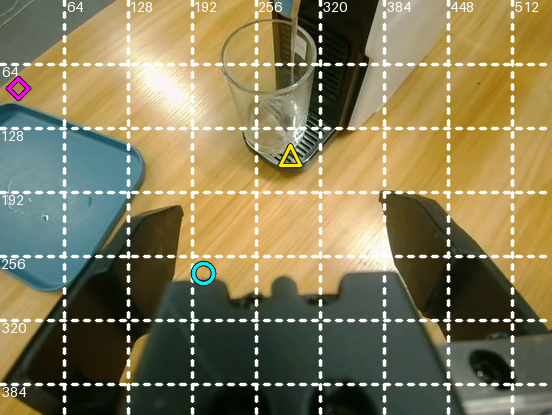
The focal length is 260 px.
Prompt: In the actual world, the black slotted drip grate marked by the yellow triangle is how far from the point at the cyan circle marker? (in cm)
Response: Estimated: 14.6 cm.

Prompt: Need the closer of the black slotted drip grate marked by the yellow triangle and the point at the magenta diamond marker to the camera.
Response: Closer: the black slotted drip grate marked by the yellow triangle

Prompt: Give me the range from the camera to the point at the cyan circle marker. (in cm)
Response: Approximately 25.2 cm.

